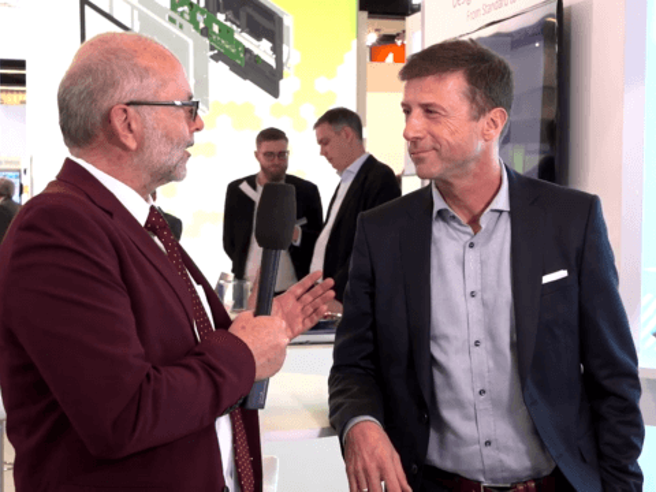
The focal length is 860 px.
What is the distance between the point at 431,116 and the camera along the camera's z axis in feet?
6.68

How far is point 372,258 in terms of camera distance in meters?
2.04

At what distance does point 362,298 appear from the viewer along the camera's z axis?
2.05 m

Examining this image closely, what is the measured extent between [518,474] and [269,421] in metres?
0.58

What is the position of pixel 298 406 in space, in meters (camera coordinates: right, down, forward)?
(-0.08, 0.42, 2.23)

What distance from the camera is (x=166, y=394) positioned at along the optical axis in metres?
1.31

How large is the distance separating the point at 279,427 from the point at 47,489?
72 cm

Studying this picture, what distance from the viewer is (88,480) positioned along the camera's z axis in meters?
1.36

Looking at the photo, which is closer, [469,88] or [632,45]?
[469,88]

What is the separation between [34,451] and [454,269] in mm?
1013

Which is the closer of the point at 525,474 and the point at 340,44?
the point at 525,474

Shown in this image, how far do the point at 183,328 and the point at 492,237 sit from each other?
2.79ft

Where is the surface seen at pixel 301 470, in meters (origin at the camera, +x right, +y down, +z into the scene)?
(-0.11, 0.91, 3.49)

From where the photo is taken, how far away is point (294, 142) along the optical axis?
7.06m

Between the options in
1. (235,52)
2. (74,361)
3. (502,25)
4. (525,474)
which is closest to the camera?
(74,361)

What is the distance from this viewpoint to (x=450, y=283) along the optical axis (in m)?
1.98

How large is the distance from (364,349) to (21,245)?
3.16 ft

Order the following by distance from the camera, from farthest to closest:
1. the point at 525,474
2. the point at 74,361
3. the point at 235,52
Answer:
the point at 235,52
the point at 525,474
the point at 74,361

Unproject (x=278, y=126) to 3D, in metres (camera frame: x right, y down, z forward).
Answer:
(-0.41, -0.98, 7.02)

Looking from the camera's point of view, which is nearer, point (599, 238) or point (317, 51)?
point (599, 238)

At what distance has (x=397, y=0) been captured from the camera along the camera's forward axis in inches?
395

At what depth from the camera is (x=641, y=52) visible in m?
3.05

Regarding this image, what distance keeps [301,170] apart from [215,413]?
5.76 meters
